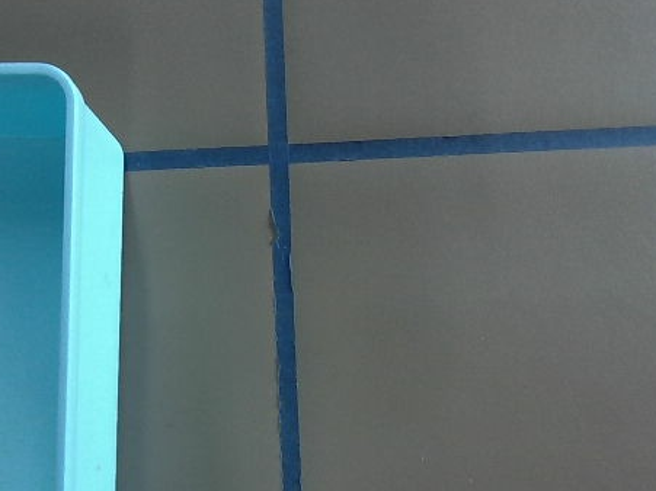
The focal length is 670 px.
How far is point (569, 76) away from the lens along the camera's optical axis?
1.203 feet

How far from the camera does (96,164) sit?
0.968 ft

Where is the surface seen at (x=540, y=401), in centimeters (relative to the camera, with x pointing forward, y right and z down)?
(36.1, 11.1, 8.2)

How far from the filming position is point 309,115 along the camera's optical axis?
1.181 feet

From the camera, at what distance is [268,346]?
1.166 feet

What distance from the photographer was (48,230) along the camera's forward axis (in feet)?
1.145

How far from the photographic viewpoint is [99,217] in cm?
30.3

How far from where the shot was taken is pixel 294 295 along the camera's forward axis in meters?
0.357

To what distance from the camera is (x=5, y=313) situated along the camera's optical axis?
34.7 cm

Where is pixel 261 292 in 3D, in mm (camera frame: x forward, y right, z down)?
(356, -36, 25)

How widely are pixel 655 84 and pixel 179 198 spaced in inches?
10.22

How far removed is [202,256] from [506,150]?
6.73 inches

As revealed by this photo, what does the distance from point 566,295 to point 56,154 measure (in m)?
0.281

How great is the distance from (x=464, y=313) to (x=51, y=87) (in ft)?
0.753

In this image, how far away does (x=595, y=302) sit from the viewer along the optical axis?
0.364 meters

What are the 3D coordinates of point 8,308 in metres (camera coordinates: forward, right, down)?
(0.347, -0.170, 0.034)

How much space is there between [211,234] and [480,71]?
0.168 meters

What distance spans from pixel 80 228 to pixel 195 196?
0.295ft
